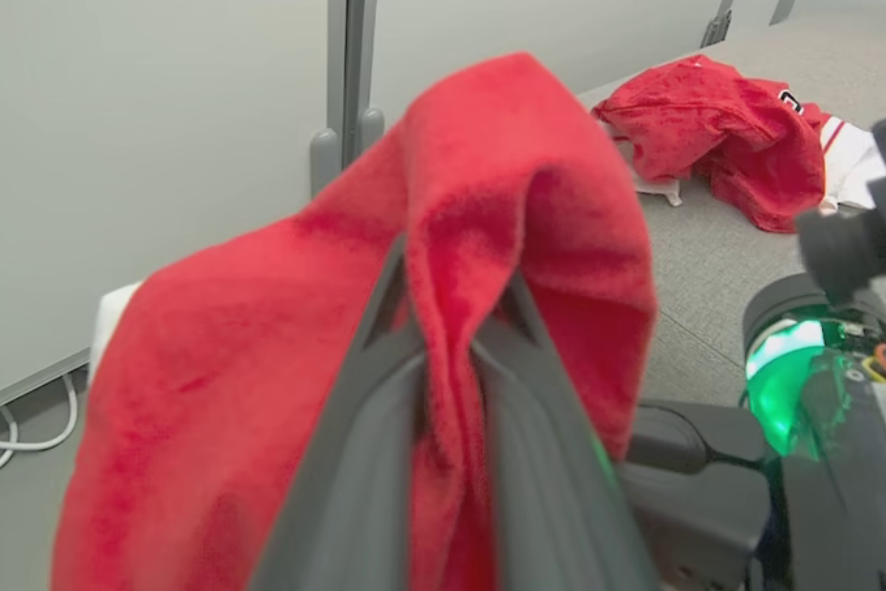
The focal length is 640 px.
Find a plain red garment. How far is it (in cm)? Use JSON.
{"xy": [718, 127], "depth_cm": 45.3}
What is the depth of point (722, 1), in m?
1.51
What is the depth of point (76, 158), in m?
0.57
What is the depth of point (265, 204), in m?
0.77
